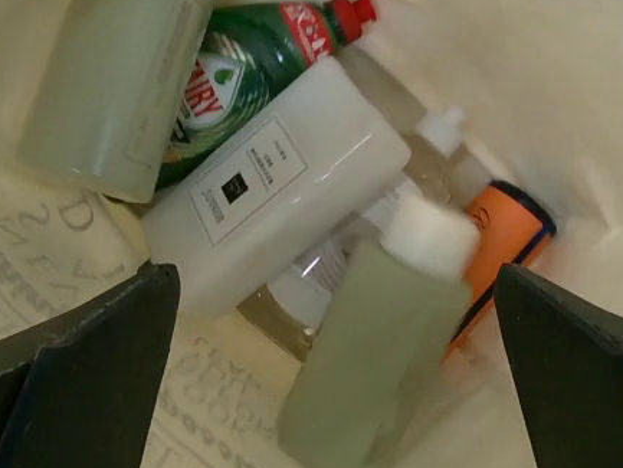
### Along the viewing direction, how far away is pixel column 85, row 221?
346 millimeters

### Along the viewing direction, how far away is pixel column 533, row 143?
324 millimeters

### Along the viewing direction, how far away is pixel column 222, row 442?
285 millimeters

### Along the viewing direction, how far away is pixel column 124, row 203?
370 millimeters

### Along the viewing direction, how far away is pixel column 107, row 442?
109 millimeters

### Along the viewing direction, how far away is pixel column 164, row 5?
285 millimeters

